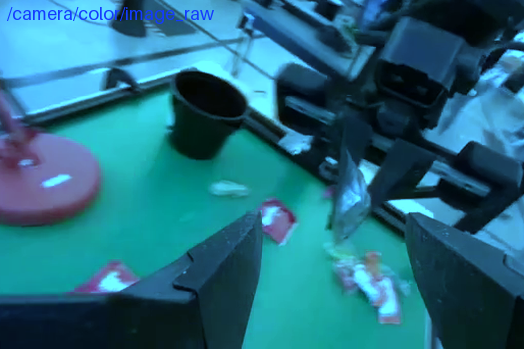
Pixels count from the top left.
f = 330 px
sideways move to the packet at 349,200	1.7 centimeters to the right
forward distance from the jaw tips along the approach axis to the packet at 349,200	9.2 centimeters
